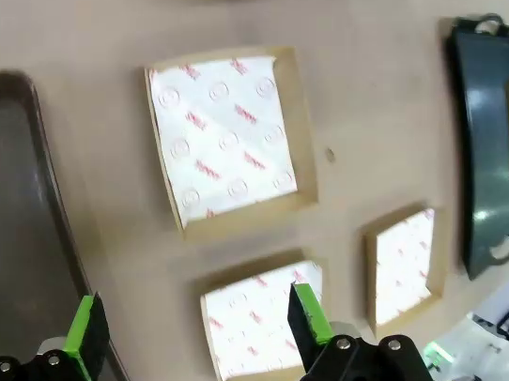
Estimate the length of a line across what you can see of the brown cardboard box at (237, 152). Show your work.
Physical span ≈ 15.9 cm
Edges: (217, 51), (253, 227)
Span in pixels = √((253 - 217)² + (227 - 51)²) = 180 px
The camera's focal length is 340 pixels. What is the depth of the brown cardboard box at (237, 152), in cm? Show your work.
Distance = focal length × physical span / span in pixels = 340 × 15.9 / 180 = 30.0 cm
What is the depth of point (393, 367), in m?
0.078
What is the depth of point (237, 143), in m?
0.304
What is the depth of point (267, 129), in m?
0.307
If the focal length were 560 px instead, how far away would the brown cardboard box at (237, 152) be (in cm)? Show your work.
Distance = focal length × physical span / span in pixels = 560 × 15.9 / 180 = 49.5 cm
